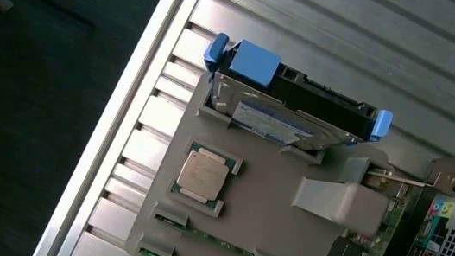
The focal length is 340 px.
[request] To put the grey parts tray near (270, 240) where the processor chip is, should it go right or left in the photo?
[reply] Left
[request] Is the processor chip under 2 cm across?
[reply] No
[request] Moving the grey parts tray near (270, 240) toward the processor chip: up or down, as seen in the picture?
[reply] Up
